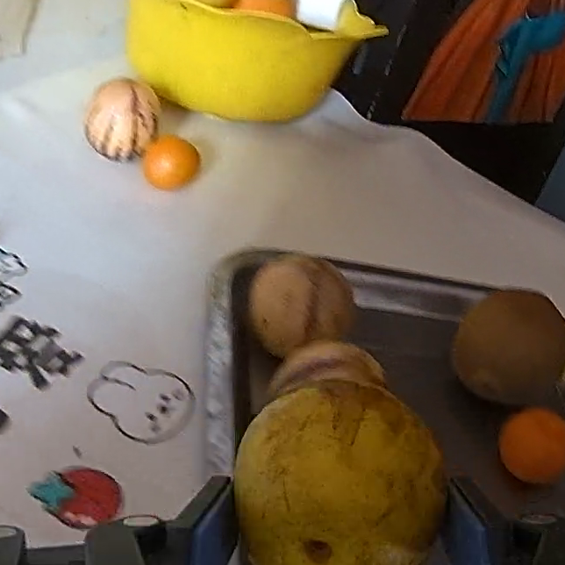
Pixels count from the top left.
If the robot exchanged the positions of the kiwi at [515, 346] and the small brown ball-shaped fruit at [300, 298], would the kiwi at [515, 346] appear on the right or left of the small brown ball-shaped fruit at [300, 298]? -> left
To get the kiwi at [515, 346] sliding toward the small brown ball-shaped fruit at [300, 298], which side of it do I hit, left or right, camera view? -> right
